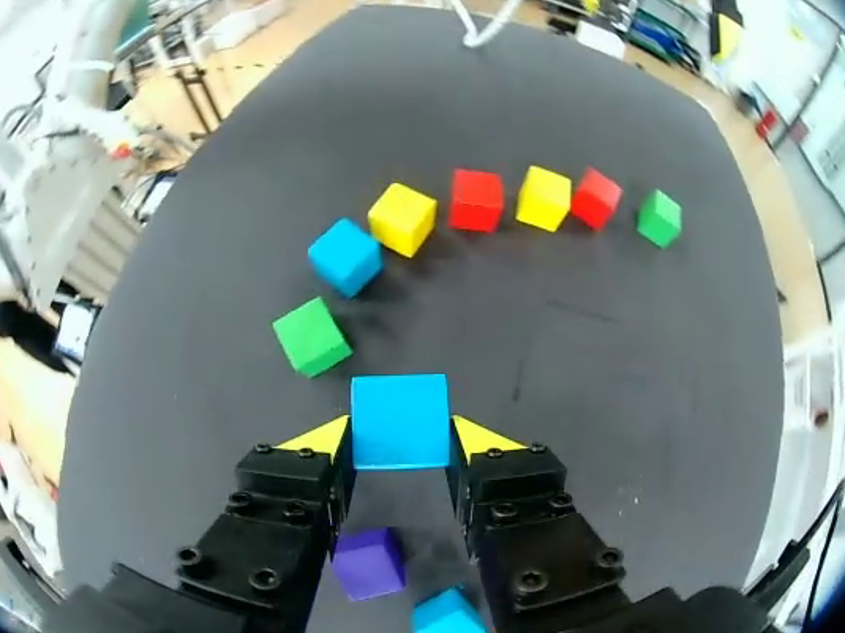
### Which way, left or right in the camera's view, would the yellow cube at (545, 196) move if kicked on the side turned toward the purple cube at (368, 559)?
right

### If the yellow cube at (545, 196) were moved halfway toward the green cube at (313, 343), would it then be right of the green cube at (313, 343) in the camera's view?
yes

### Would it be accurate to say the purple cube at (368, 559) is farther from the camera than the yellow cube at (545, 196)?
no

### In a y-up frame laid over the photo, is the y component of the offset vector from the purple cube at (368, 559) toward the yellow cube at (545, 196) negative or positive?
positive

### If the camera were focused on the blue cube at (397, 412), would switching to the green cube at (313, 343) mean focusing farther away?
yes

